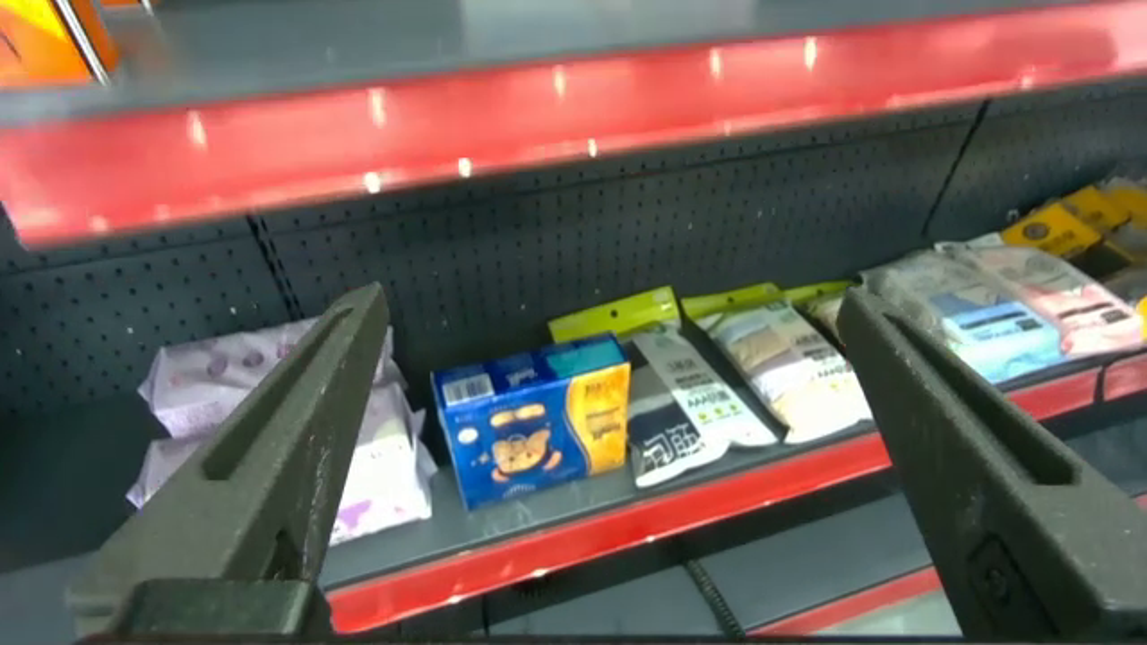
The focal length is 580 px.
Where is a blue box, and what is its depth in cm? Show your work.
Position in the image: (534, 404)
Edges: (446, 441), (628, 400)
Size in pixels = sqrt((628 - 446)^2 + (441 - 400)^2) = 187 px
Physical size ≈ 15.9 cm
Distance = focal length * physical size / size in pixels = 580 * 15.9 / 187 = 49.3 cm
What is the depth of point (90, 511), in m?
0.57
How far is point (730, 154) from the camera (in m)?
0.67
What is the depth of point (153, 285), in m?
0.59
